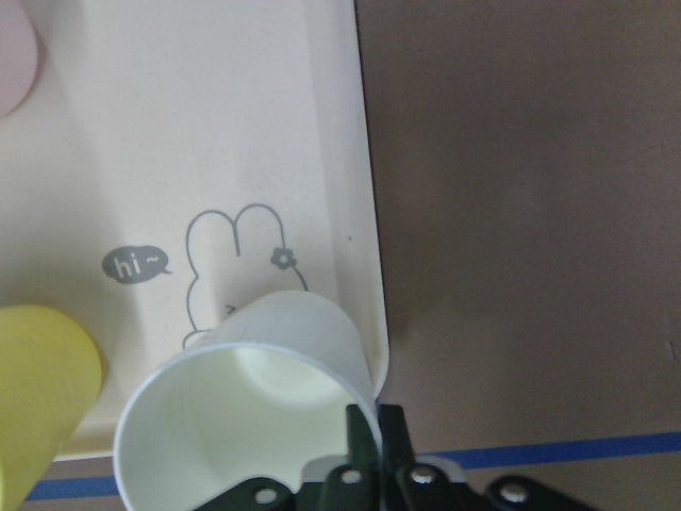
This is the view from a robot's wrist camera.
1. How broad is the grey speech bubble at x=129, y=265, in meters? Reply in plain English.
I'd estimate 0.016m.
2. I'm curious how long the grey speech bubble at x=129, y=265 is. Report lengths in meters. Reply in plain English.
That's around 0.027m.
